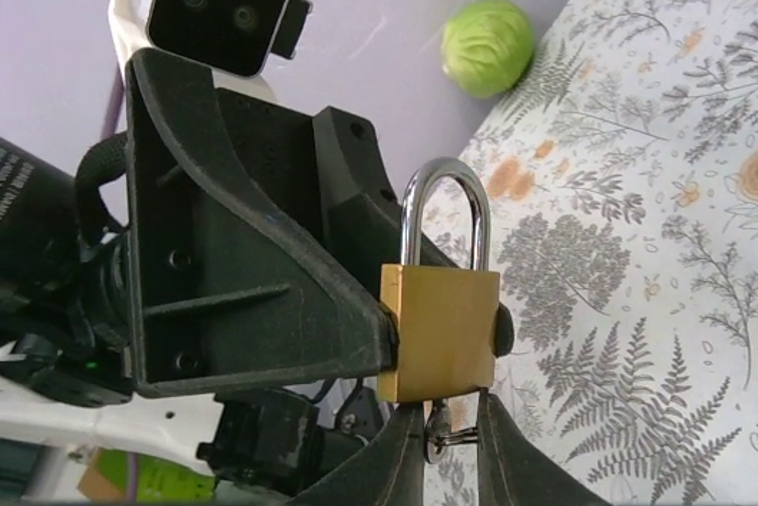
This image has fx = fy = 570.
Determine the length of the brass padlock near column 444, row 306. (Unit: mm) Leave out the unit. 56
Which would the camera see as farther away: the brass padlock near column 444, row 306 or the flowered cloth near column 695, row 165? flowered cloth
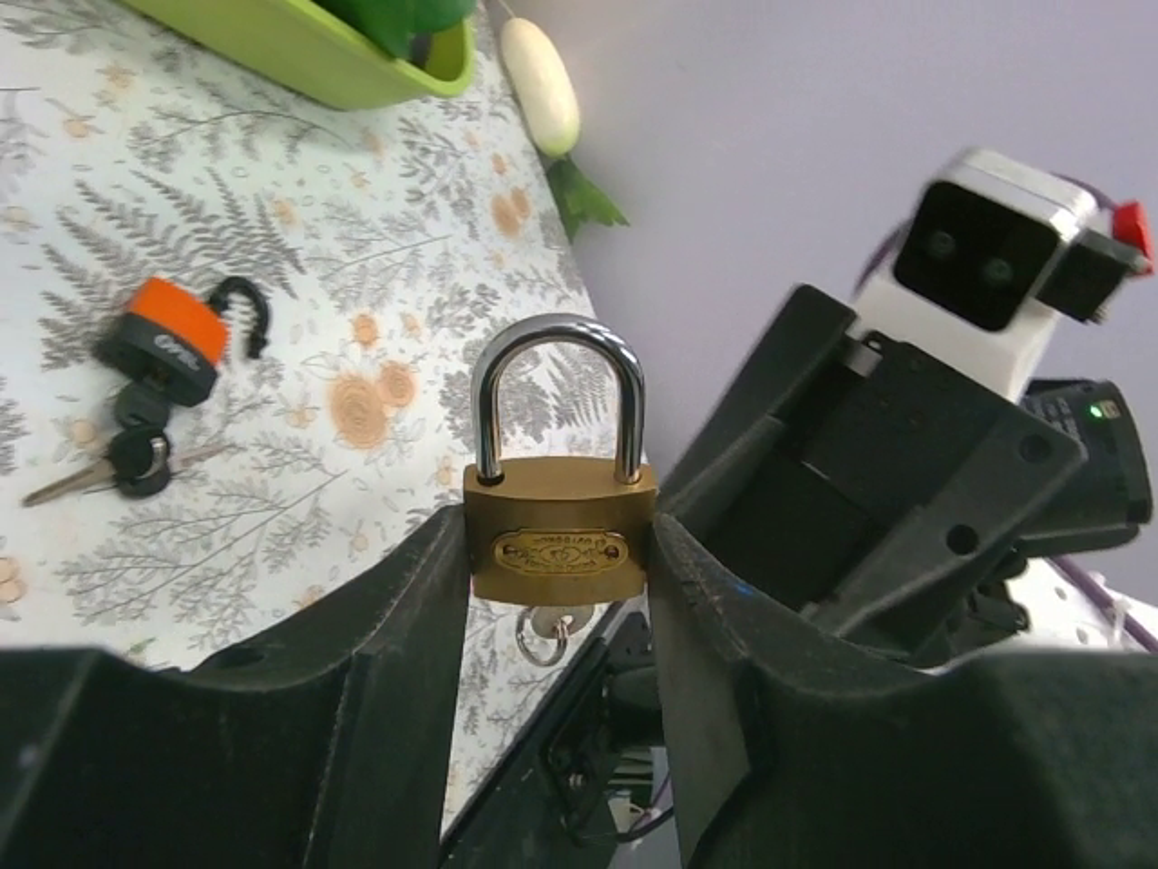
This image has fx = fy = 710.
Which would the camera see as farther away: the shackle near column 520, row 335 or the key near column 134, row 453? key
